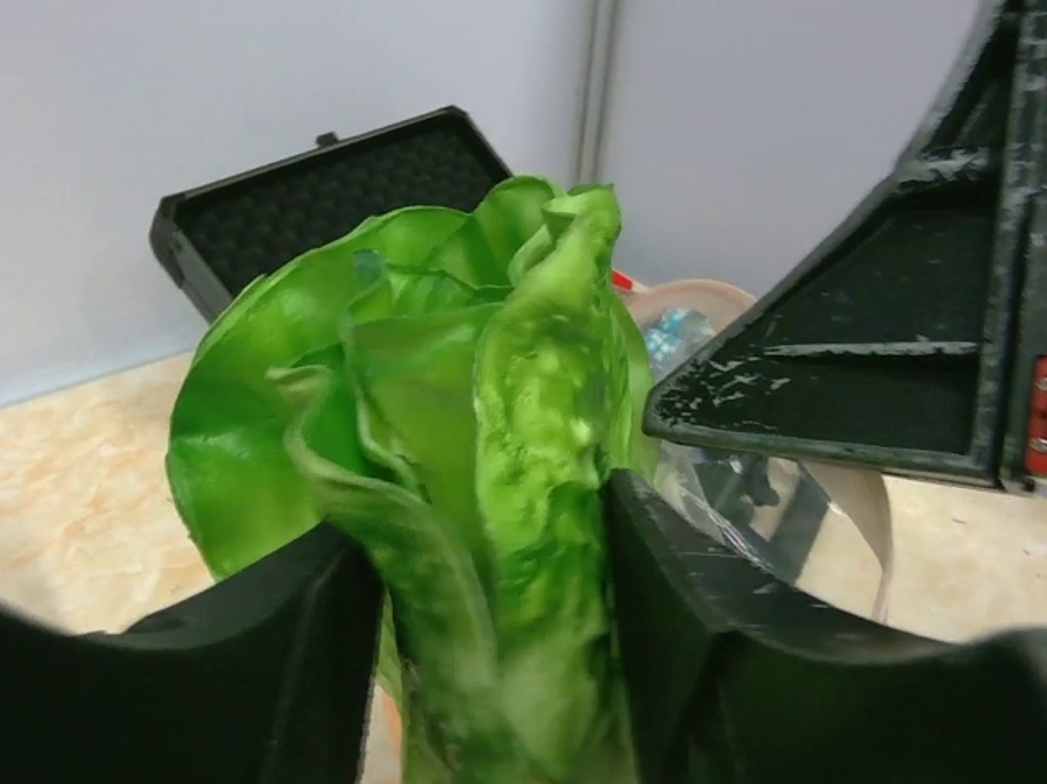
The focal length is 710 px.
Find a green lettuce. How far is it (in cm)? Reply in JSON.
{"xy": [411, 401], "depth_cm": 10.7}
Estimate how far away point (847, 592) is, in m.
0.457
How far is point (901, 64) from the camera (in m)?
0.582
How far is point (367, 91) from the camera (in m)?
0.664
